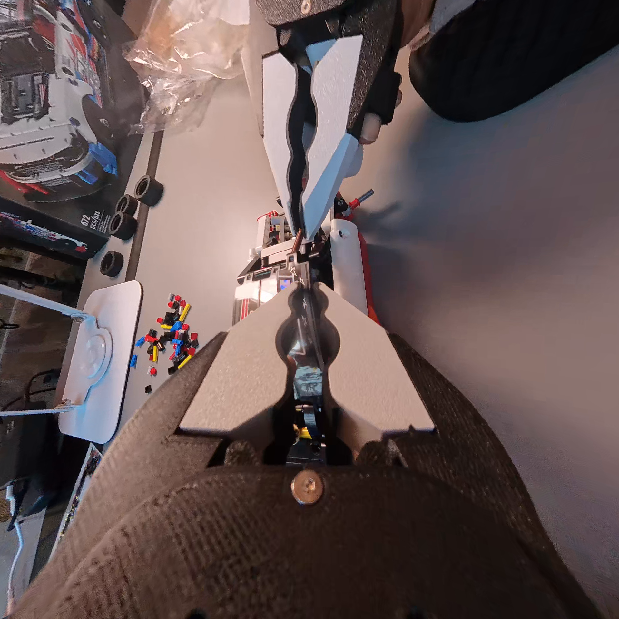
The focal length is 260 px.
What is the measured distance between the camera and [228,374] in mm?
79

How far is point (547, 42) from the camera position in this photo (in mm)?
179

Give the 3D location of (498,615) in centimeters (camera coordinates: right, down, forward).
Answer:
(2.7, 4.3, 3.7)

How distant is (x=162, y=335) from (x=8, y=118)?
373mm

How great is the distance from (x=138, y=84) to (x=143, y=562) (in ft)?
2.341

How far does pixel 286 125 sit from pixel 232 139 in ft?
0.856

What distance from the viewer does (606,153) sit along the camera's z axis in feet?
0.544

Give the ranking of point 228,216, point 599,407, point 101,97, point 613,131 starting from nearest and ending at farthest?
point 599,407 < point 613,131 < point 228,216 < point 101,97

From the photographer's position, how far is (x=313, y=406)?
158 mm

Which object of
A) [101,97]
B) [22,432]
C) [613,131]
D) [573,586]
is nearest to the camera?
[573,586]

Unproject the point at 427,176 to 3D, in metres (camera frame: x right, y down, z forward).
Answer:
(0.099, -0.112, 0.219)

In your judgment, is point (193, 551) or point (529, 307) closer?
point (193, 551)

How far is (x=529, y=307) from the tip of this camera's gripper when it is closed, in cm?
14.2

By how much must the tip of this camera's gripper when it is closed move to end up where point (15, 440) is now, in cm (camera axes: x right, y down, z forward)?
(-40.8, 19.6, 20.8)

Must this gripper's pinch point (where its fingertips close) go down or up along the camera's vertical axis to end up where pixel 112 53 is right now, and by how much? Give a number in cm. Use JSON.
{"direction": "up", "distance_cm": 43.1}

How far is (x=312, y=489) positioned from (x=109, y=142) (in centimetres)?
63.6

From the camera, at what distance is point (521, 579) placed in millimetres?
40

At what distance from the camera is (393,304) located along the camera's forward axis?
0.208m

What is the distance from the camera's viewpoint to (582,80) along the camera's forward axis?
181 millimetres

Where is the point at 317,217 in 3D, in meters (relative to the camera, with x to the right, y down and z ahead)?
(0.005, -0.059, 0.167)

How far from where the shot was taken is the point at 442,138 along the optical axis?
220 mm

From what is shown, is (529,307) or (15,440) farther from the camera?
(15,440)

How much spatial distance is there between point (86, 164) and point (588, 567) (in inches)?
27.81

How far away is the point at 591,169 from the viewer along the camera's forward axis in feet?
0.549

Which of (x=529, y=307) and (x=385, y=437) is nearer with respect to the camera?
(x=385, y=437)

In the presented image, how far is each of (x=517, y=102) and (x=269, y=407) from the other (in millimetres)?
276

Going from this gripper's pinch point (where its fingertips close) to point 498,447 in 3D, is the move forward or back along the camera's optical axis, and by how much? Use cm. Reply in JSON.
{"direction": "back", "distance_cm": 9.2}
